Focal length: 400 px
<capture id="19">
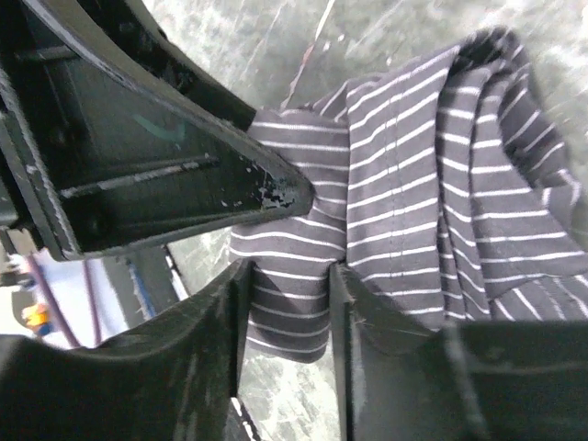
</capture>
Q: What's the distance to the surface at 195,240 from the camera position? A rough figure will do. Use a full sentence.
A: The range from the camera to the surface at 195,240 is 28 centimetres.
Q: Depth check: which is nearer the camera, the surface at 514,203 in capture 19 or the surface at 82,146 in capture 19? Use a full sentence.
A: Looking at the surface at 514,203 in capture 19 and the surface at 82,146 in capture 19, the camera sits closer to the surface at 514,203 in capture 19.
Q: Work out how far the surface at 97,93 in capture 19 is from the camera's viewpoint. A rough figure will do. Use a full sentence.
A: From the lens, the surface at 97,93 in capture 19 is about 12 centimetres away.
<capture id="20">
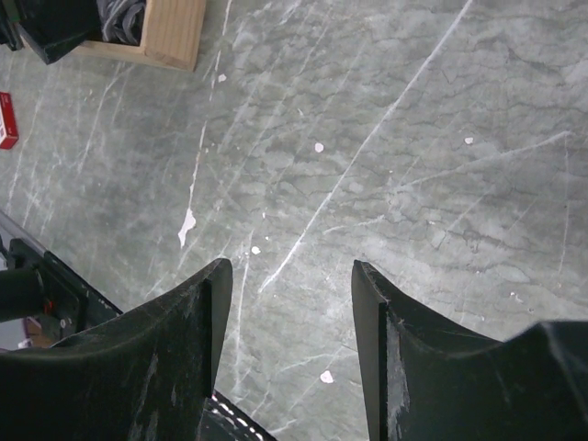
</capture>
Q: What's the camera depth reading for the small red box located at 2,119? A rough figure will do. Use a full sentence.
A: In camera coordinates, the small red box located at 2,119 has a depth of 56 centimetres.
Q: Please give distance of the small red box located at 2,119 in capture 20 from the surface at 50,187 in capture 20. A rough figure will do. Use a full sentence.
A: The small red box located at 2,119 in capture 20 and the surface at 50,187 in capture 20 are 14 centimetres apart.
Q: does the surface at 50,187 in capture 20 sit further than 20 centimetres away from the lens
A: Yes
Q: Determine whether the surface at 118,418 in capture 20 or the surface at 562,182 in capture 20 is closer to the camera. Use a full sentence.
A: Out of the surface at 118,418 in capture 20 and the surface at 562,182 in capture 20, closest to the camera is the surface at 118,418 in capture 20.
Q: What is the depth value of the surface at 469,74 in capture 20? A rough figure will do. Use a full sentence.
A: Looking through the camera, the surface at 469,74 in capture 20 is about 21 centimetres away.
